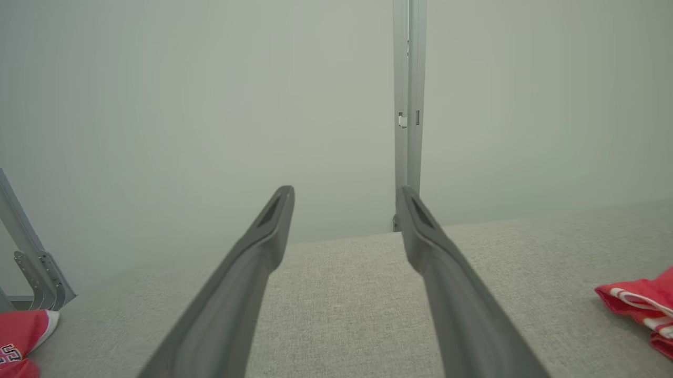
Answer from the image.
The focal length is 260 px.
**Question:** How far back from the lens is the point at (x=413, y=35)?
**Answer:** Its depth is about 54.9 cm.

**Question:** Can you estimate how far the point at (x=195, y=211) is from the point at (x=320, y=329)?
**Answer:** Approximately 54.2 cm.

**Question:** Is the point at (x=146, y=179) less than 100 cm away from where the picture was taken?
**Answer:** yep

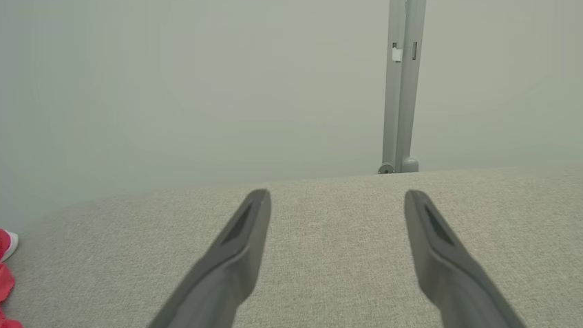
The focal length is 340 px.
**Question:** How far back from the lens is the point at (x=145, y=150)?
**Answer:** Its depth is about 75.8 cm.

**Question:** Can you estimate how far the point at (x=145, y=150) is from the point at (x=405, y=324)?
**Answer:** Approximately 67.4 cm.

**Question:** Is the point at (x=73, y=283) less than 10 cm away from where the picture was taken?
**Answer:** nope

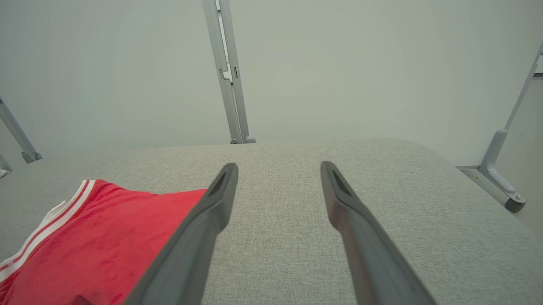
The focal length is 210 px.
**Question:** How far back from the lens is the point at (x=446, y=170)?
**Answer:** Its depth is about 36.9 cm.

**Question:** Can you estimate how far the point at (x=446, y=170) is from the point at (x=280, y=205)?
**Answer:** Approximately 31.2 cm.

**Question:** Is the point at (x=258, y=252) less than 40 cm away from where the picture was taken?
**Answer:** yep

